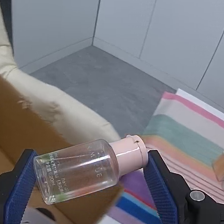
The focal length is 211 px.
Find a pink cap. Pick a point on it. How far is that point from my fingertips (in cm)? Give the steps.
Where the fingertips would meet: at (89, 155), depth ≈ 13.1 cm
Pink cap: at (129, 154), depth ≈ 10.8 cm
Forward = object depth - fingertip depth = 10.8 - 13.1 = -2.3 cm
Right of the fingertips ≈ 2.1 cm
Down from the fingertips ≈ -0.6 cm
Total distance = sqrt(forward^2 + right^2 + down^2) = sqrt((-2.3)^2 + 2.1^2 + (-0.6)^2) = 3.2 cm
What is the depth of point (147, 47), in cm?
140.4
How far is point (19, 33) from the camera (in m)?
1.08
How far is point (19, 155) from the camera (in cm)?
35.3
